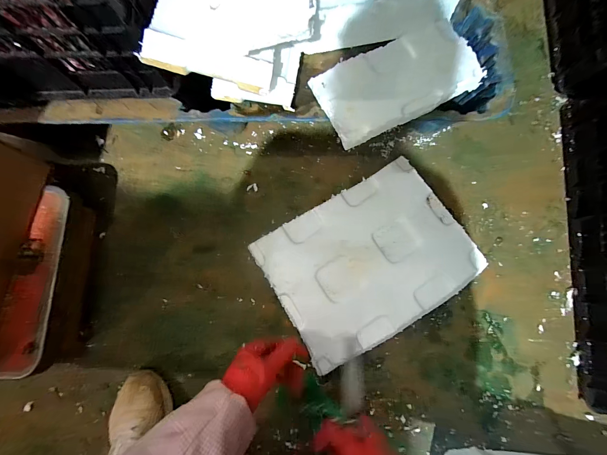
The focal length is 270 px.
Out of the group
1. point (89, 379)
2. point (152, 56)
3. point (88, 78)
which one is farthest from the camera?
point (89, 379)

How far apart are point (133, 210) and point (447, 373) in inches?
26.06

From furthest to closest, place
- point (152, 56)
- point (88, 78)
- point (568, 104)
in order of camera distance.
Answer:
point (568, 104) → point (88, 78) → point (152, 56)

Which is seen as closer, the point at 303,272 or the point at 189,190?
the point at 303,272

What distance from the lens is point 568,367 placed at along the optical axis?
491mm

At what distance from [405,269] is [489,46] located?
0.399 metres

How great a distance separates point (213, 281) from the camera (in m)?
0.521

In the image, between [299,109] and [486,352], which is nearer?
[299,109]

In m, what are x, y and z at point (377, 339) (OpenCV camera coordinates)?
(0.129, 0.195, 0.473)

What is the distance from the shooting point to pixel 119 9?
0.299m

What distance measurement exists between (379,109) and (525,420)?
58.1 centimetres

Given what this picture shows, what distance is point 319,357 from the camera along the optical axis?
46.6cm

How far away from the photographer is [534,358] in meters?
0.500

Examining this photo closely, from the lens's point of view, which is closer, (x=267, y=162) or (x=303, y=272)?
(x=303, y=272)

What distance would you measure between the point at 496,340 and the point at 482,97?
0.432 m

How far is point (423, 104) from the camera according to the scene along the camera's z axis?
400mm

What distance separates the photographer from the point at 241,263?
52.5 cm

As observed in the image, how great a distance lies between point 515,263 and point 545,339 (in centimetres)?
14.3

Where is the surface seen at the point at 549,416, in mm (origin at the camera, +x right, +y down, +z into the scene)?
(428, 328, 474)

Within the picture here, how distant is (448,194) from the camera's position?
22.00 inches

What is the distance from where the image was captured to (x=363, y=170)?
567 mm

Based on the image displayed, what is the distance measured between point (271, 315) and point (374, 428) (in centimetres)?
23.2

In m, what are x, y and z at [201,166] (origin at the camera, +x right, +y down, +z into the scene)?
(-0.206, -0.123, 0.552)
